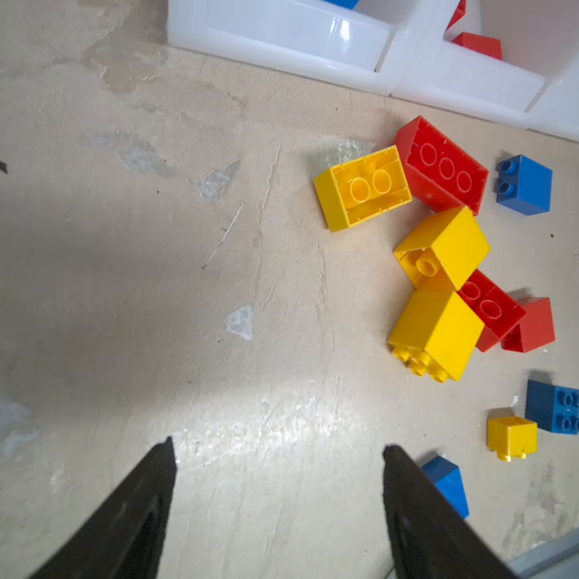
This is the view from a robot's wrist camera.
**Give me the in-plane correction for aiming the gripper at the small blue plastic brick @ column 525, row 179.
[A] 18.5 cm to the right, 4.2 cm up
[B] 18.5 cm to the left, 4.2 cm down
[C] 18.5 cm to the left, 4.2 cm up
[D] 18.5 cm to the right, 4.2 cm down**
A

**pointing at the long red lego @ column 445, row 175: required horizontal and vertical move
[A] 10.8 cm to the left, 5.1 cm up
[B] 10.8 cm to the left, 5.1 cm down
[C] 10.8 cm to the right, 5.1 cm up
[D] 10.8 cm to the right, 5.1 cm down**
C

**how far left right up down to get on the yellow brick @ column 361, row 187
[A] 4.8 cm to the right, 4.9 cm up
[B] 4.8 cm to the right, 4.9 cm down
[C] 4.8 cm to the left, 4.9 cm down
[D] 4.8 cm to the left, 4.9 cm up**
A

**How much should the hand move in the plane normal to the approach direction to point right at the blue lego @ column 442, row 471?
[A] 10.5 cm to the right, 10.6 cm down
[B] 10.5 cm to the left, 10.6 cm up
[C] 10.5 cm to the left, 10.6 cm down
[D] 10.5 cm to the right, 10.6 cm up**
A

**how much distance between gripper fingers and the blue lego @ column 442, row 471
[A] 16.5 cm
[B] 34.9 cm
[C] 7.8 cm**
A

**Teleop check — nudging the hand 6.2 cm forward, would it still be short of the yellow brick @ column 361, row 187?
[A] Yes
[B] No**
A

